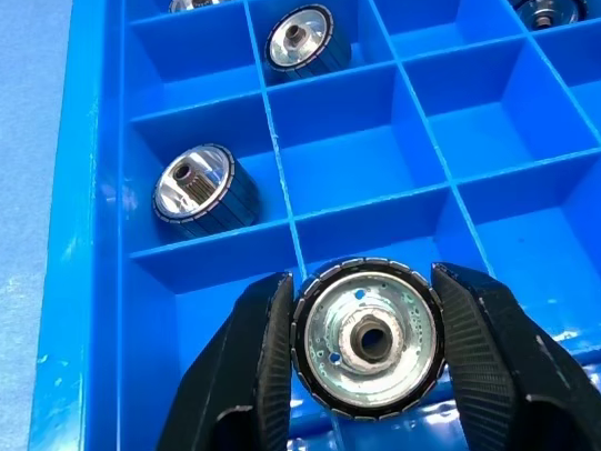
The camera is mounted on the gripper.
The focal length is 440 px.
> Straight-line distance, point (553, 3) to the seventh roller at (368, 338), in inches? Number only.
6.5
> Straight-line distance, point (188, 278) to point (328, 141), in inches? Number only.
3.2
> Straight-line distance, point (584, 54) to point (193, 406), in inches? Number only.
7.6
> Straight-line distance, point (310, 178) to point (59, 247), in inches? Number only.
3.7
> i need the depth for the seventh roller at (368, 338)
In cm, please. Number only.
10.5
